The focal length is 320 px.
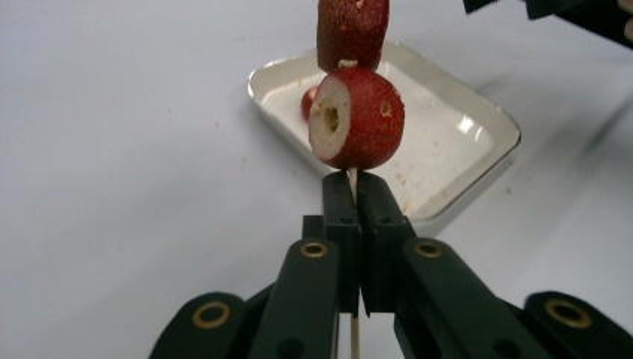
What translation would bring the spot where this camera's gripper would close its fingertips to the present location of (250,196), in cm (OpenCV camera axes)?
(-4.6, 0.3, 6.2)

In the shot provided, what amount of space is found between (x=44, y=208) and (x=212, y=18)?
214mm

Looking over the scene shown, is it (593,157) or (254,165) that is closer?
(254,165)

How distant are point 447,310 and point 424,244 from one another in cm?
1.9

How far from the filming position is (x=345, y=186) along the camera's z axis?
0.089 meters

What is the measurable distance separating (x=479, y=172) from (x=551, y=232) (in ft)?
0.174

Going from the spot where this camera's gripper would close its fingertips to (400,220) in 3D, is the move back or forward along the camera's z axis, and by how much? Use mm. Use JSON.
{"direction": "back", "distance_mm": 35}

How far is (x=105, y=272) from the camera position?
13.8 centimetres

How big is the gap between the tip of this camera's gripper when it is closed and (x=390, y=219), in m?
0.036

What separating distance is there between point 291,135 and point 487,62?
0.823 feet

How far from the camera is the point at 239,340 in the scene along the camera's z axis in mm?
53

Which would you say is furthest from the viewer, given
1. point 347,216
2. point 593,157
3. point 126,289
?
point 593,157

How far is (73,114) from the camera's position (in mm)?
192

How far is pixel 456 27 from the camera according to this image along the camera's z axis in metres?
0.369

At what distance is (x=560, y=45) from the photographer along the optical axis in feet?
1.257

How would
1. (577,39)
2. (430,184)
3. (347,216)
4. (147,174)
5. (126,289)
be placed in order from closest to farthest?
(347,216) < (126,289) < (147,174) < (430,184) < (577,39)

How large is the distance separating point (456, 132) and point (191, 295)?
202mm

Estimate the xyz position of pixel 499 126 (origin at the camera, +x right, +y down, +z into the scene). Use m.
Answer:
(0.135, -0.038, 0.235)

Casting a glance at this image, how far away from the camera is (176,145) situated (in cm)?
18.9

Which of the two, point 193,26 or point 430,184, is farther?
point 193,26

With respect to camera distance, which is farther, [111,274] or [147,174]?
[147,174]

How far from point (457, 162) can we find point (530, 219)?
0.055m

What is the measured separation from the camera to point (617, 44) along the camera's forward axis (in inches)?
16.64

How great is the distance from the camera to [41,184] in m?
0.159

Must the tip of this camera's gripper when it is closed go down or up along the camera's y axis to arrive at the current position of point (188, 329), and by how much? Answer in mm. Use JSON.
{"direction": "down", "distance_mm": 18}

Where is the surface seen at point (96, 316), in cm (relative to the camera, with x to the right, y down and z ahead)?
(-8.7, 5.4, 12.7)

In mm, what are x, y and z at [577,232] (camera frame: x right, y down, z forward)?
(160, 33, 195)
